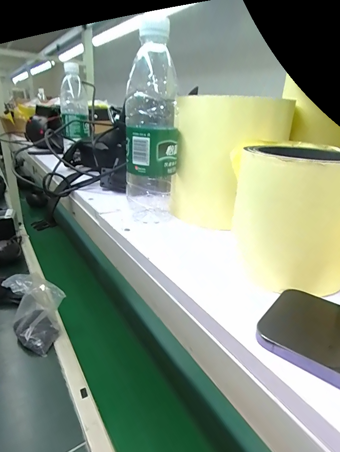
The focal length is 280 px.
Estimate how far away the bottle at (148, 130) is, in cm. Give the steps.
Opposite edges: (149, 13), (153, 222)
Actual span ≈ 25.9 cm
Apparent span = √((153 − 149)² + (222 − 13)²) = 209 px
Depth = focal length × actual span ÷ apparent span = 280 × 25.9 ÷ 209 = 34.7 cm
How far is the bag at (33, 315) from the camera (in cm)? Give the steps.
Opposite edges: (37, 274), (37, 355)
Actual span ≈ 23.4 cm
Apparent span = 355 − 274 = 81 px
Depth = focal length × actual span ÷ apparent span = 280 × 23.4 ÷ 81 = 80.9 cm
